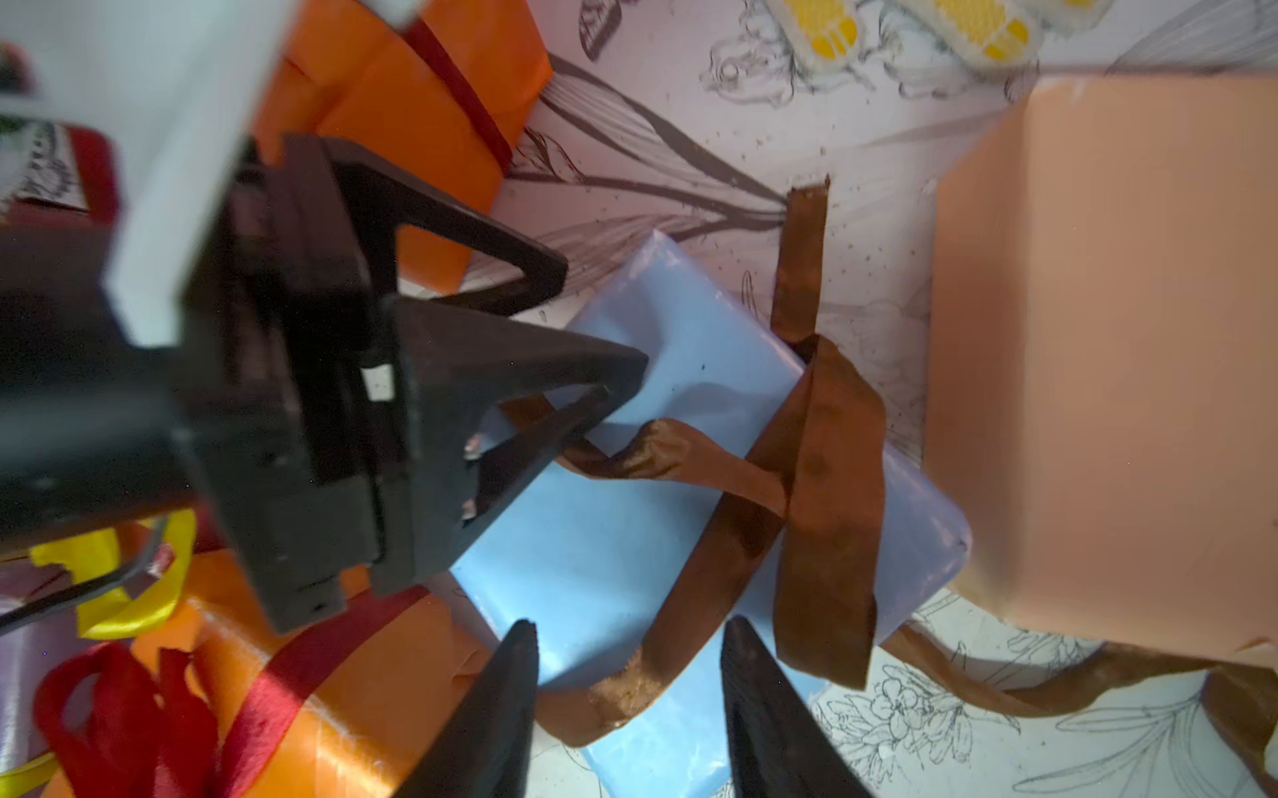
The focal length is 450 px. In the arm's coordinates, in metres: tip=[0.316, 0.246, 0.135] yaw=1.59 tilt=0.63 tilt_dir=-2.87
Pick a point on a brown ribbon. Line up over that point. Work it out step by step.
Brown ribbon: pixel (805, 480)
Spot straight below the gripper: (656, 589)
Offset right in the image ≈ 0.043 m
Offset up in the image ≈ 0.032 m
Image right, in the arm's axes = (cos(yaw), sin(yaw)) = (cos(1.59), sin(1.59)) = (-0.019, 1.000)
Image up, in the arm's axes = (-sin(yaw), cos(yaw)) = (-1.000, -0.019)
Move = offset right × image right + offset up × image up = 0.043 × (-0.019, 1.000) + 0.032 × (-1.000, -0.019) = (-0.033, 0.042) m
Goal = tip + move = (0.316, 0.246) + (-0.033, 0.042) = (0.283, 0.288) m
Length of the move = √((-0.033)² + 0.042²) = 0.053 m
Lined up before moving (within 0.02 m)? 0.053 ≥ 0.02, so no
